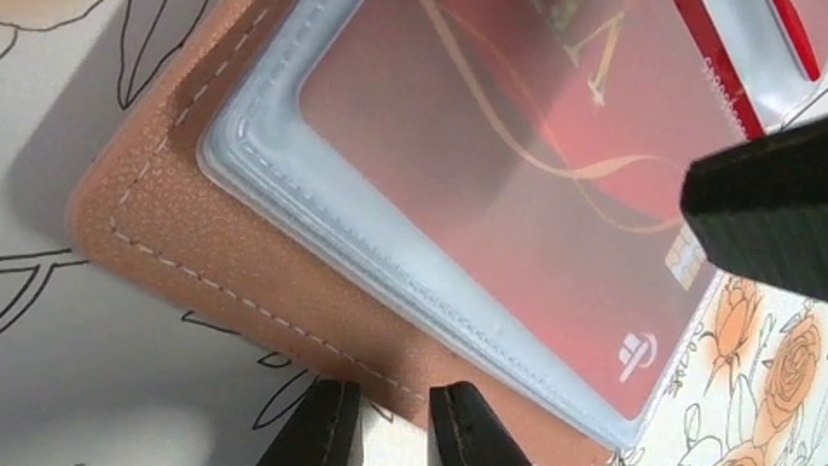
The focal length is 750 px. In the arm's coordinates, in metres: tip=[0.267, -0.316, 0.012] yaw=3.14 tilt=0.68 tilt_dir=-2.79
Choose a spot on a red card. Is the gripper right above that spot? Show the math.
Red card: at (518, 90)
Going straight down, the gripper lands at: (387, 414)
Error right in the picture ~ 0.016 m
Error up in the picture ~ 0.041 m
Picture right, in the arm's axes = (cos(yaw), sin(yaw)) = (cos(3.14), sin(3.14)) = (-1.000, 0.002)
Picture up, in the arm's axes = (-sin(yaw), cos(yaw)) = (-0.002, -1.000)
Move = error right * picture right + error up * picture up = 0.016 * (-1.000, 0.002) + 0.041 * (-0.002, -1.000) = (-0.016, -0.041) m
Goal = tip + move = (0.267, -0.316) + (-0.016, -0.041) = (0.251, -0.357) m
Length of the move = sqrt((-0.016)**2 + (-0.041)**2) = 0.044 m
Lined up (within 0.02 m)? 0.044 >= 0.02, so no
